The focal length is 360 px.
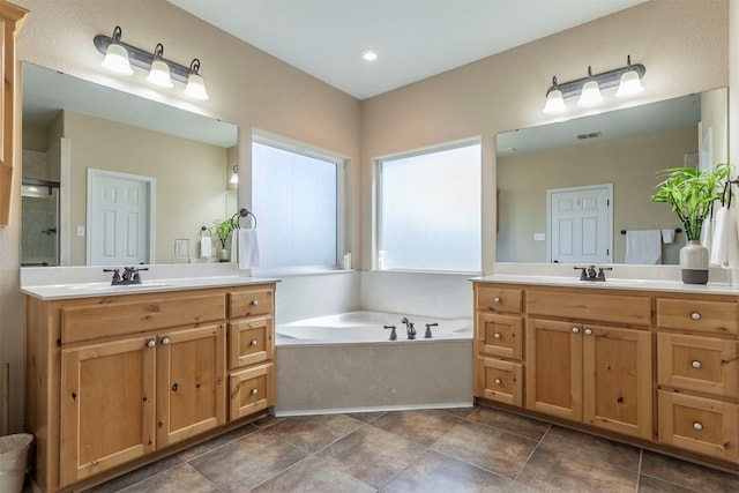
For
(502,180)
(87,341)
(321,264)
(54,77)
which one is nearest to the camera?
(87,341)

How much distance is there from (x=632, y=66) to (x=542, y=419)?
2.36 meters

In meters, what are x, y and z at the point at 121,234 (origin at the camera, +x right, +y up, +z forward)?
(-1.48, 0.07, 2.17)

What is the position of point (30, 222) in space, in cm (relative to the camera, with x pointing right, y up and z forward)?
(-175, 12, 187)

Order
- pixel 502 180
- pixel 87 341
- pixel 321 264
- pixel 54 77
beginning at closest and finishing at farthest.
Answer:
1. pixel 87 341
2. pixel 54 77
3. pixel 502 180
4. pixel 321 264

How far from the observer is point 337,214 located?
3811 millimetres

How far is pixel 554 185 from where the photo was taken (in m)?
2.72

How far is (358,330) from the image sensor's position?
3.11 m

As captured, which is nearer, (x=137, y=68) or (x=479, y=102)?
(x=137, y=68)

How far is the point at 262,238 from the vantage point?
3.09 metres

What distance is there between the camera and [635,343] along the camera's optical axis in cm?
198

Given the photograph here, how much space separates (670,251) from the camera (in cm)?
230

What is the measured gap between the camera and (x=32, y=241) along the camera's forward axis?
73.9 inches

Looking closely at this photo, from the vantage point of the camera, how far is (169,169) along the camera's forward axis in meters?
2.39

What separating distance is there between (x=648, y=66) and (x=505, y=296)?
175cm

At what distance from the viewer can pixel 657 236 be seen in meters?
2.33

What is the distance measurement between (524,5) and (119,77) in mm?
2585

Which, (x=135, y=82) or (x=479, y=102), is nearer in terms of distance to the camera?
(x=135, y=82)

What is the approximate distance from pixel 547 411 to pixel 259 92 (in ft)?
10.1

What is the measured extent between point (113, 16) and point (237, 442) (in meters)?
2.57

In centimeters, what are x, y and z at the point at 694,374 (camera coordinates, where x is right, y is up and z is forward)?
(163, -64, 182)

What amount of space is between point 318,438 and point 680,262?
2.41 meters
